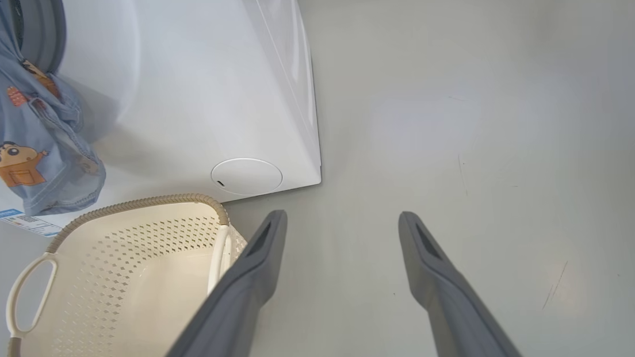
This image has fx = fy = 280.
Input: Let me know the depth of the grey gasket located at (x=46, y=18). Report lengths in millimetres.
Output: ~242 millimetres
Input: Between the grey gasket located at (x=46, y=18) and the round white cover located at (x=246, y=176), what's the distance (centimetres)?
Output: ~27.7 centimetres
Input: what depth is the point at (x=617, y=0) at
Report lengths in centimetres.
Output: ~51.8 centimetres
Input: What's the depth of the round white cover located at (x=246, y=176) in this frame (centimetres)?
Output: ~44.4 centimetres
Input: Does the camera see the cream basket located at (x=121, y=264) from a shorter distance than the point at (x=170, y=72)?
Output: no
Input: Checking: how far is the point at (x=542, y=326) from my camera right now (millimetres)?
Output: ~310 millimetres
